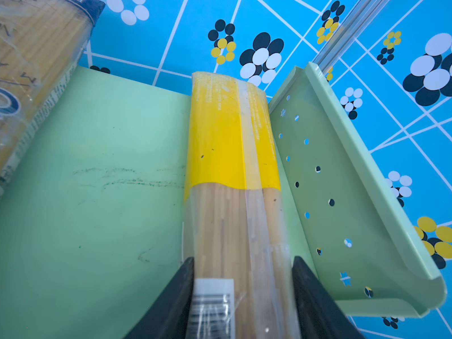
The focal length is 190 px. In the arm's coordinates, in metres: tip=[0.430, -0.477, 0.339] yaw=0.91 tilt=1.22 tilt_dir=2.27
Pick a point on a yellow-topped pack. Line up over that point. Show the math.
Yellow-topped pack: at (225, 146)
Where the gripper would land: (211, 280)
Offset right in the image ~ -0.016 m, after correcting for the viewing angle (in raw pixels, the point is right of the landing spot)
Offset up in the image ~ 0.064 m
Image right, in the arm's axes = (cos(yaw), sin(yaw)) = (cos(0.91), sin(0.91)) = (0.614, 0.790)
Image up, in the arm's axes = (-sin(yaw), cos(yaw)) = (-0.790, 0.614)
Move = offset right * image right + offset up * image up = -0.016 * (0.614, 0.790) + 0.064 * (-0.790, 0.614) = (-0.060, 0.027) m
New position = tip + move = (0.430, -0.477) + (-0.060, 0.027) = (0.370, -0.450) m
Length of the move = sqrt((-0.060)**2 + 0.027**2) = 0.066 m
Already lined up (within 0.02 m)? 0.066 >= 0.02, so no
